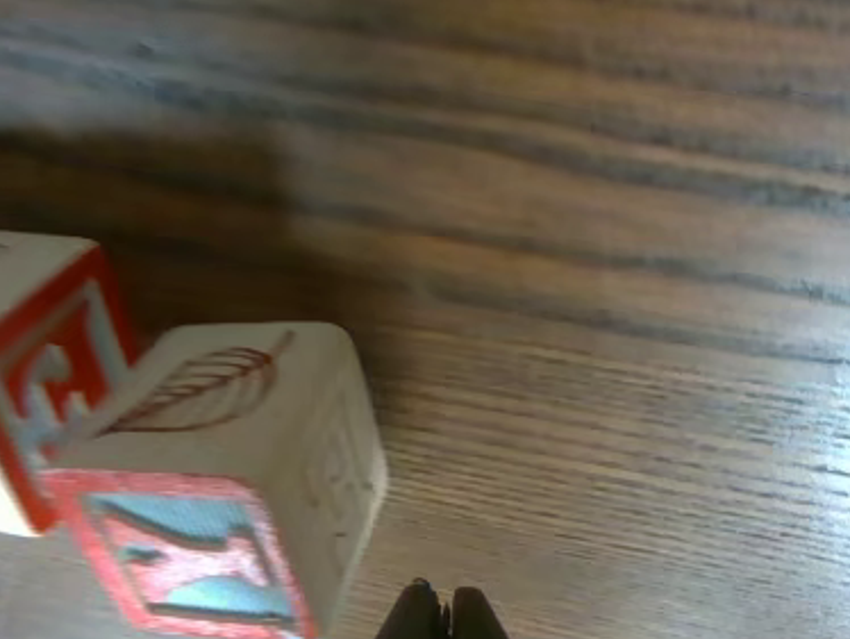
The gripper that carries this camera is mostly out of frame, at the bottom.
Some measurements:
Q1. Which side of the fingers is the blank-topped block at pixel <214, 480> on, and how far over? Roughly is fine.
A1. Left: 1 inch

